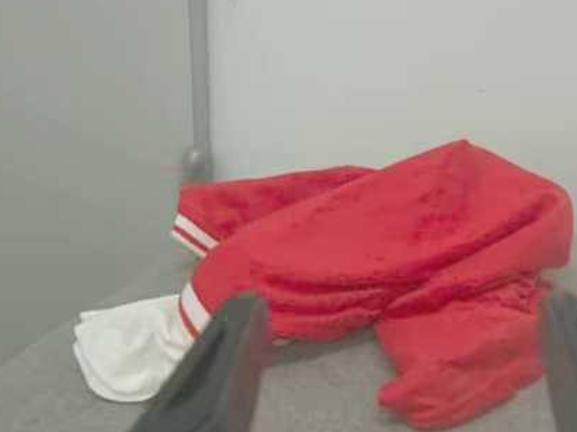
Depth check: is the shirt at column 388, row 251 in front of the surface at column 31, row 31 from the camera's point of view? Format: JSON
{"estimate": true}
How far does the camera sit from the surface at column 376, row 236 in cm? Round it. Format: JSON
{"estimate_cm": 36}
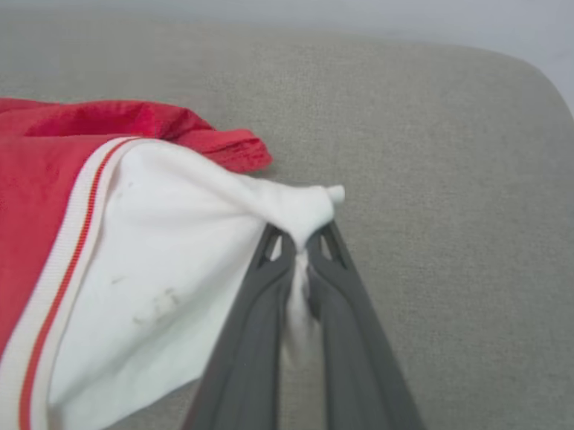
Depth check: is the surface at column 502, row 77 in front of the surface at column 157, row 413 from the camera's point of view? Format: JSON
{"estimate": false}
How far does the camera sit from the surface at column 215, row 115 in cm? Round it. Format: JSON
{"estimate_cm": 33}
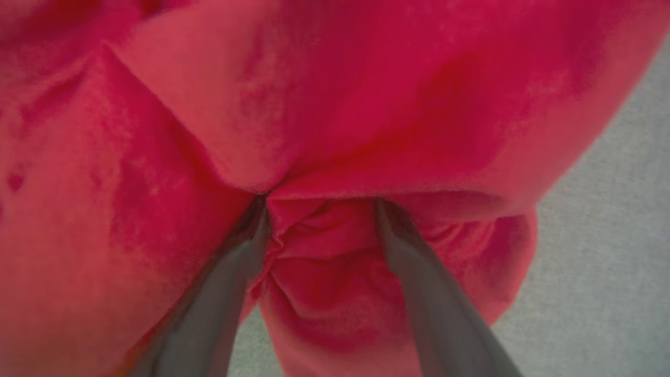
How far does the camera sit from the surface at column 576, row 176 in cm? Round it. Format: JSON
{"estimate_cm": 11}
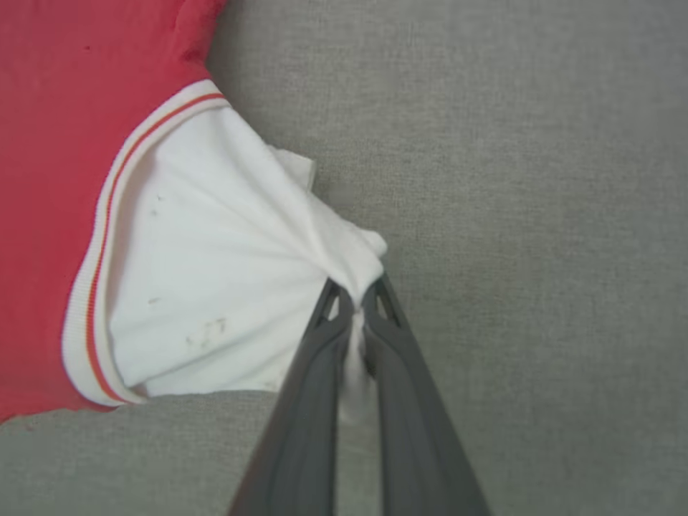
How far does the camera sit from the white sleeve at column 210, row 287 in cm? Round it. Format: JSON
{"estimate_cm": 14}
